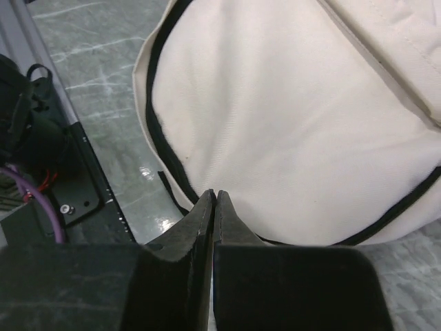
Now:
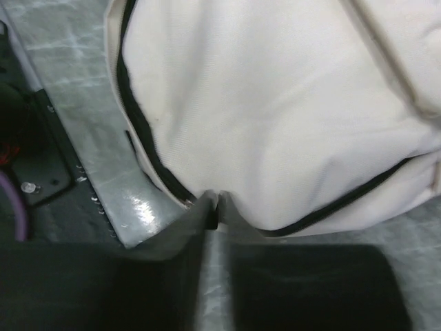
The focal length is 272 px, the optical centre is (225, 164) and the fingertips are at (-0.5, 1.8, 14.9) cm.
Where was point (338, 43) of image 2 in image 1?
[347, 70]
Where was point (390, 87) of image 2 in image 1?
[403, 105]
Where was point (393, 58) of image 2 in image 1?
[402, 78]
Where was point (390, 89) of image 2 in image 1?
[403, 106]
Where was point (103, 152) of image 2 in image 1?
[128, 176]
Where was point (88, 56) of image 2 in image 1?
[116, 91]
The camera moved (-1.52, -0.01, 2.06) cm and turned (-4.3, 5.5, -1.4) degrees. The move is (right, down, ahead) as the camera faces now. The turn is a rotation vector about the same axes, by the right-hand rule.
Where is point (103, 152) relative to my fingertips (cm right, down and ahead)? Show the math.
Same point in image 1: (128, 176)
Lens distortion: small
Corrected for the turn = (128, 176) rotated by (4.3, -5.5, 1.4) degrees = (97, 153)
Shift in x = 97 − 103 = -6 px, too small to triangulate
Estimated depth ≈ 28.5 cm
Right of the camera = (x − centre x) × depth ÷ focal length = (103 − 225) × 28.5 ÷ 272 = -12.8 cm
Down from the camera = (y − centre y) × depth ÷ focal length = (152 − 164) × 28.5 ÷ 272 = -1.3 cm
From the fingertips = (right, down, depth) − fingertips = (-12.8, -1.3, 28.5) − (-0.5, 1.8, 14.9) = (-12.3, -3.1, 13.6) cm
Would the fingertips close on that exact spot? no
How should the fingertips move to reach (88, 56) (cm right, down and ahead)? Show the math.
Same point in image 1: (116, 91)
Lens distortion: small
Corrected for the turn = (116, 91) rotated by (4.3, -5.5, 1.4) degrees = (83, 62)
Shift in y = 62 − 56 = 6 px, too small to triangulate
Estimated depth ≈ 30.9 cm
Right of the camera ≈ -15.8 cm
Down from the camera ≈ -12.4 cm
From the fingertips = (right, down, depth) − fingertips = (-15.8, -12.4, 30.9) − (-0.5, 1.8, 14.9) = (-15.3, -14.2, 16.0) cm
Would the fingertips close on that exact spot? no
